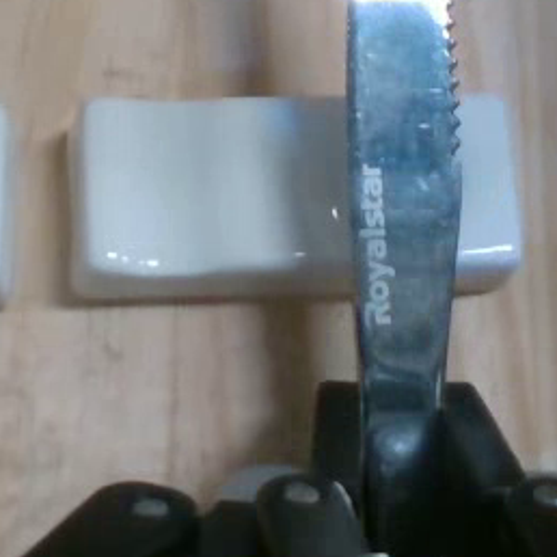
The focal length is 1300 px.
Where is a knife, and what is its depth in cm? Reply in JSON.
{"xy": [404, 169], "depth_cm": 18.1}
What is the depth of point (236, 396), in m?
0.223
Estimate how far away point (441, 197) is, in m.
0.181
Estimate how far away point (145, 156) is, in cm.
21.6
